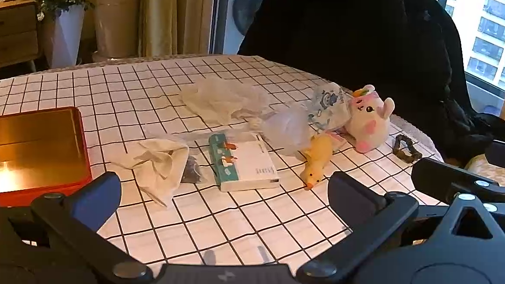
In the frame, is the crumpled white cloth at (x=159, y=161) to the right or to the left of the open red tin at (x=20, y=151)?
(A) left (B) right
Answer: B
Which is it in the photo: is the white plush toy up or down from the tissue pack?
(A) down (B) up
Answer: B
For the crumpled white cloth at (x=159, y=161) to end up at the tissue pack, does it shift right or left?
(A) right (B) left
Answer: A
With the white plush toy as the reference, is the crumpled white cloth at (x=159, y=161) down or up on screen?
(A) up (B) down
Answer: B
